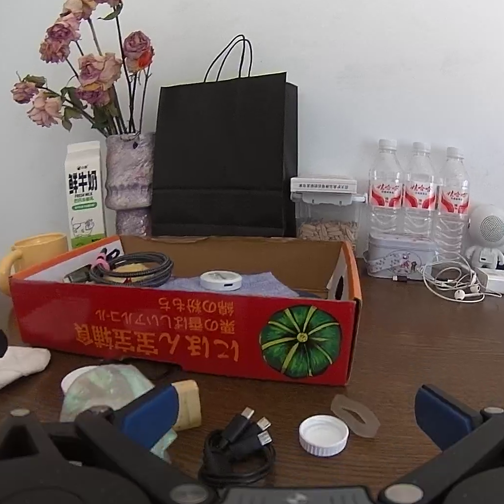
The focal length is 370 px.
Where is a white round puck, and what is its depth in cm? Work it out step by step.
Location: (221, 281)
Opposite edges: (199, 281), (241, 281)
Size in the image = 241 − 199 = 42 px
Actual size ≈ 4.0 cm
Distance from the camera = focal length × actual size ÷ size in the image = 370 × 4.0 ÷ 42 = 35.2 cm
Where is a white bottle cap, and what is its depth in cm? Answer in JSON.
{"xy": [324, 434], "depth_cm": 21.1}
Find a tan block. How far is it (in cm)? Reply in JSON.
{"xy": [189, 402], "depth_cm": 21.4}
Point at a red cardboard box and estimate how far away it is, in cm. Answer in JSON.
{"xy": [180, 333], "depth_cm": 27.0}
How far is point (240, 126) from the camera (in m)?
0.557
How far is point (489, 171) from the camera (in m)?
0.603
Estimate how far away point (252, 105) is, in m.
0.541
